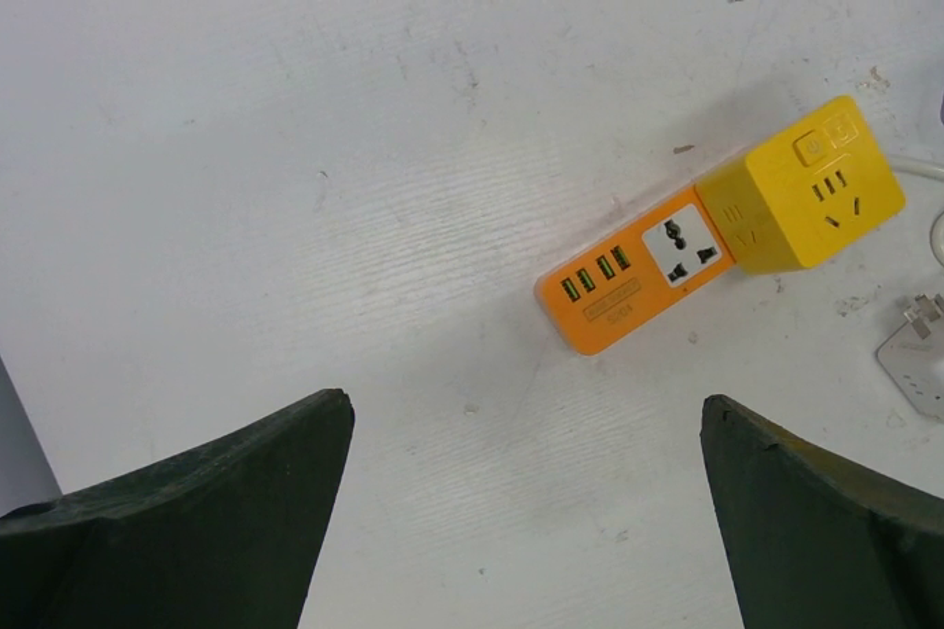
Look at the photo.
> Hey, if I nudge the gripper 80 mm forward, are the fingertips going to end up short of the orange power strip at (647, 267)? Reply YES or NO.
YES
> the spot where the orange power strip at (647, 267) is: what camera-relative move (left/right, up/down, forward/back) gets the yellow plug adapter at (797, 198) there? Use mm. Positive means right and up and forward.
-56, -23, 57
